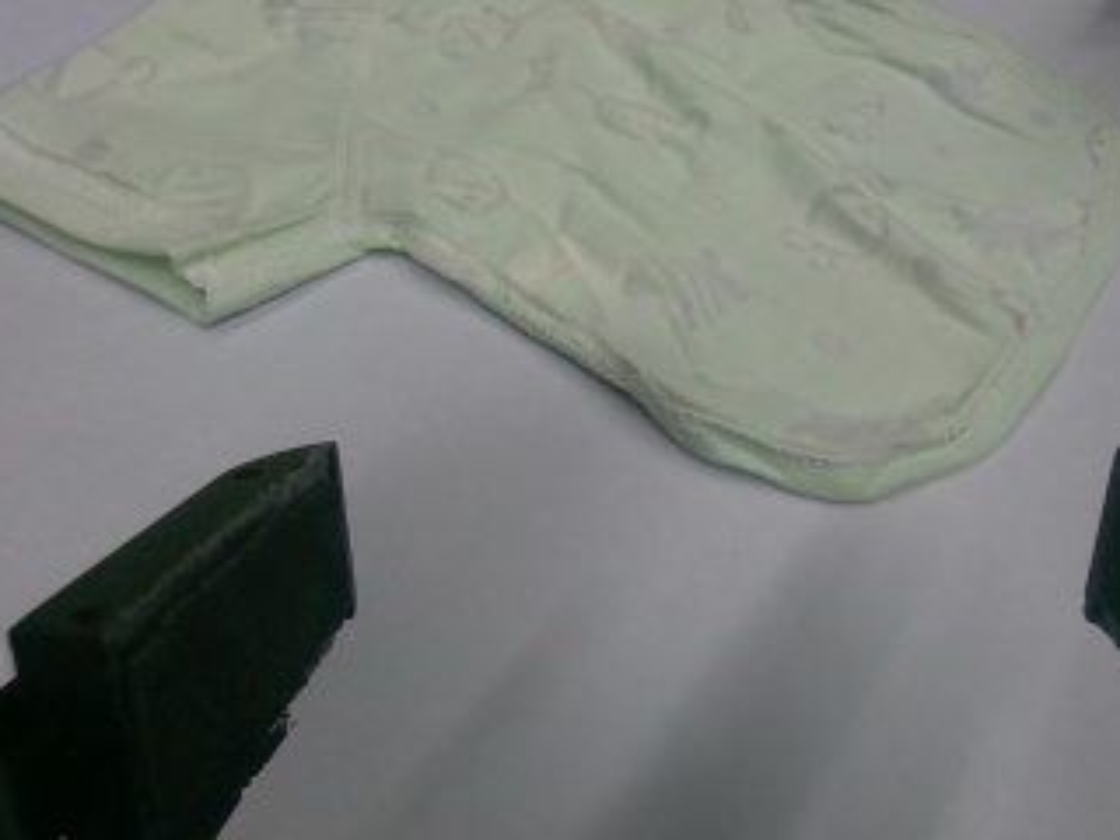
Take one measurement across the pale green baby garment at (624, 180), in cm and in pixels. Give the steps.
Actual size ≈ 26.6 cm
Endpoints: (113, 35), (1083, 311)
Size in the image = sqrt((1083 - 113)^2 + (311 - 35)^2) = 1009 px
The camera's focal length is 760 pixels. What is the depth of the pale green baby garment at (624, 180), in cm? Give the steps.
Depth = focal length * actual size / size in the image = 760 * 26.6 / 1009 = 20.0 cm
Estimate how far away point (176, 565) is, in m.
0.06
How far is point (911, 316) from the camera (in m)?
0.19
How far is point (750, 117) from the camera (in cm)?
21.8
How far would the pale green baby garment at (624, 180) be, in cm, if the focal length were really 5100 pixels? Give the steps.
Depth = focal length * actual size / size in the image = 5100 * 26.6 / 1009 = 134.4 cm
